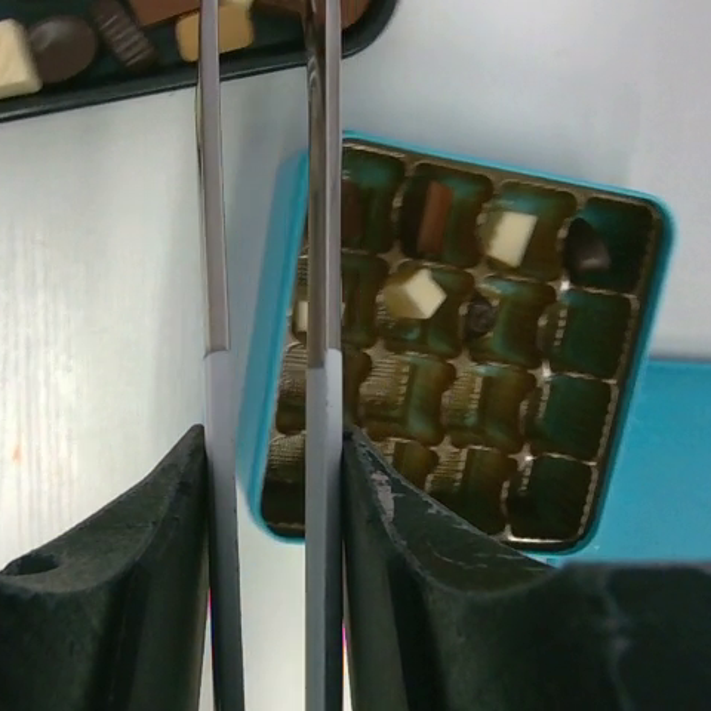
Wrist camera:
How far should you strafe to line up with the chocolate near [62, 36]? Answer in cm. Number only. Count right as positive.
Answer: -9
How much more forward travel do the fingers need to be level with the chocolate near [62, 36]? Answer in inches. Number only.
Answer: 8
